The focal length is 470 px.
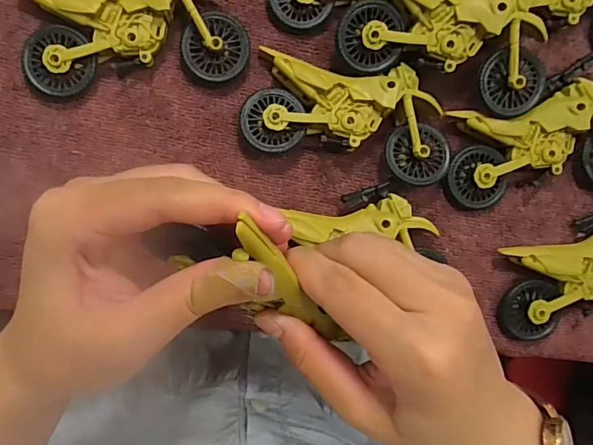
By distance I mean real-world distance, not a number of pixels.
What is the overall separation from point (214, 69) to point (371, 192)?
0.366 ft

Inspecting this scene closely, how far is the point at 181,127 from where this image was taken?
26.1 centimetres

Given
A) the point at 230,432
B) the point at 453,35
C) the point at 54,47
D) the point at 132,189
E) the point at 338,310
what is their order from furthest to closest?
the point at 230,432 → the point at 453,35 → the point at 54,47 → the point at 338,310 → the point at 132,189

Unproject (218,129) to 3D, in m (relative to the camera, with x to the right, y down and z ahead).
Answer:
(-0.045, -0.053, 0.265)

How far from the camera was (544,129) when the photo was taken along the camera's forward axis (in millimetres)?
283

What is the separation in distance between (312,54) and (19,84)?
0.535 feet

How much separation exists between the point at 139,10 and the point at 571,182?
275 millimetres

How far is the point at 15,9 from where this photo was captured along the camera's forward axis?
0.791 ft

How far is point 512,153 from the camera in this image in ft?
0.935

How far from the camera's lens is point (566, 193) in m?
0.304

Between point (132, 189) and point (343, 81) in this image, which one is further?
point (343, 81)

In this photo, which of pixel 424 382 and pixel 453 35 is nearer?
pixel 424 382

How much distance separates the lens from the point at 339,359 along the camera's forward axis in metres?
0.193

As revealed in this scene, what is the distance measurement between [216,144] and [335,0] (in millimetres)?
104

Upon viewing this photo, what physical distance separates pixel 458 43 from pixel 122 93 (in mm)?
186

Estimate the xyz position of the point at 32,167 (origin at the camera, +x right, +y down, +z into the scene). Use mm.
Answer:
(-145, -30, 248)

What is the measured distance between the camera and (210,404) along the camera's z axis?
1.020ft

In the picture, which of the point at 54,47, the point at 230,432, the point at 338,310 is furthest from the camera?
the point at 230,432

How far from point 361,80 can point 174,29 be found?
0.108 metres

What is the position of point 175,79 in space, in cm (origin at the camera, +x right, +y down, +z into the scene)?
(-6.8, -8.0, 26.0)

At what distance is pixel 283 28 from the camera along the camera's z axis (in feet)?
0.882

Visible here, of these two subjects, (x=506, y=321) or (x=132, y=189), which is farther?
(x=506, y=321)

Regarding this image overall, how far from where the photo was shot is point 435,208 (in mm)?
289
